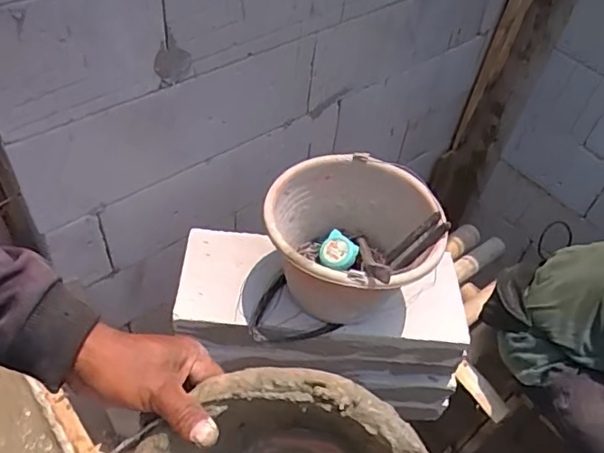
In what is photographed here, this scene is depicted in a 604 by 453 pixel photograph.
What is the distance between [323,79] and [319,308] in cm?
52.2

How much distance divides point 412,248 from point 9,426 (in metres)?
0.65

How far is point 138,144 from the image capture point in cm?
100.0

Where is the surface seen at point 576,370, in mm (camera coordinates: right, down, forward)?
(589, 309, 1194)

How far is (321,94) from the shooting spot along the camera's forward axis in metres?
1.25

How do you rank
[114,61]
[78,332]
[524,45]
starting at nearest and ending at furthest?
[78,332], [114,61], [524,45]

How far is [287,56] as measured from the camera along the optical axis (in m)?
1.13

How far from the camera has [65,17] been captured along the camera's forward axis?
0.77 m

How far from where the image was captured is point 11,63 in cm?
76.1

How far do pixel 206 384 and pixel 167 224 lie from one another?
81.3cm

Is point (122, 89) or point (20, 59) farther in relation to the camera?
point (122, 89)

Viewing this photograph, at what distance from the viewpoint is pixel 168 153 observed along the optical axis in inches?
41.90

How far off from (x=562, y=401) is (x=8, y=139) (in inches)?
45.95

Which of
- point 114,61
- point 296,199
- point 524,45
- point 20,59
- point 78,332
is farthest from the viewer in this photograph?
point 524,45

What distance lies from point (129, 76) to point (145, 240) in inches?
15.75

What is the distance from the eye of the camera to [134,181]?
1046mm

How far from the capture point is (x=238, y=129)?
115.5 centimetres

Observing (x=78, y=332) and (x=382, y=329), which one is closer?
(x=78, y=332)

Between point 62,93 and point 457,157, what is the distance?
4.723 ft

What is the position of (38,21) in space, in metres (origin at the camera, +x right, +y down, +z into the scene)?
(-0.355, -0.276, 0.748)

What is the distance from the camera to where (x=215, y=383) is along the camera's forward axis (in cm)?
43.1

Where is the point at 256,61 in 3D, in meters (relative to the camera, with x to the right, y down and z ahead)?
(-0.087, -0.316, 1.066)
